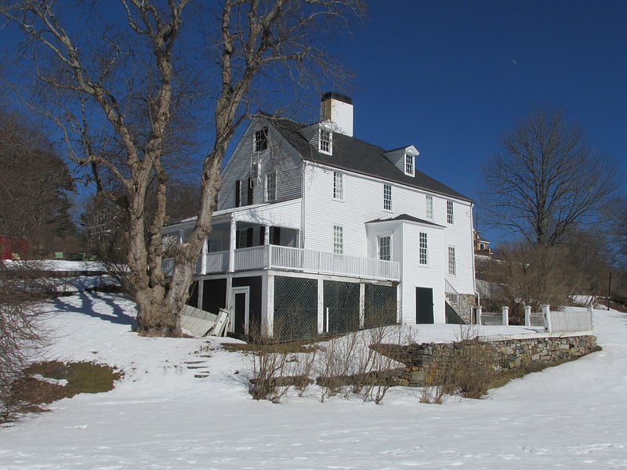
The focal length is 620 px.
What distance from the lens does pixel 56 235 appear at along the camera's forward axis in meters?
43.0

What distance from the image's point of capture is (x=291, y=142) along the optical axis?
27156 mm

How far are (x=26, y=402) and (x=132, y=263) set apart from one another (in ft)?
24.1

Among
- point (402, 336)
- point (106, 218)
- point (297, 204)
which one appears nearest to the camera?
point (402, 336)

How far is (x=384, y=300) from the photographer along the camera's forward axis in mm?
25547

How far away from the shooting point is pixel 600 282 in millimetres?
46781

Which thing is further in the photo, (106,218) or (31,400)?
(106,218)

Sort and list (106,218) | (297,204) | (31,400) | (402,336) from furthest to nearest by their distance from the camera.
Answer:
(106,218) > (297,204) > (402,336) > (31,400)

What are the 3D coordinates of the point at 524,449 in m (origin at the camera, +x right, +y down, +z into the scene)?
(2.89, 2.94, 8.45)

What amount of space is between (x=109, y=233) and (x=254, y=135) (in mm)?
8362

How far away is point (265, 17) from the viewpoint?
66.7 ft

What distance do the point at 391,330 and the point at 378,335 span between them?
340 cm

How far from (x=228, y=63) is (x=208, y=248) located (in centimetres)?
1076

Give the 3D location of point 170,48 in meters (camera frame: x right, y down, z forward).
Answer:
(-4.66, -6.08, 20.09)

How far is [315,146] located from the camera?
92.1ft

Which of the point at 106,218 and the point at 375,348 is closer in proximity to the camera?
the point at 375,348

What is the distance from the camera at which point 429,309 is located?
89.6 feet

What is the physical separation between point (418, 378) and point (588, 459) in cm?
1060

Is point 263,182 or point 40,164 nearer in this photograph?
point 263,182

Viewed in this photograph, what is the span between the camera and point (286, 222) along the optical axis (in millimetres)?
25219

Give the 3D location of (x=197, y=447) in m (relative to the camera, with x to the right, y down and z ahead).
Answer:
(-1.65, 3.02, 8.76)

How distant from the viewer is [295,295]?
74.0 feet

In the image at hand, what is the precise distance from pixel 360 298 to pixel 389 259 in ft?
10.6
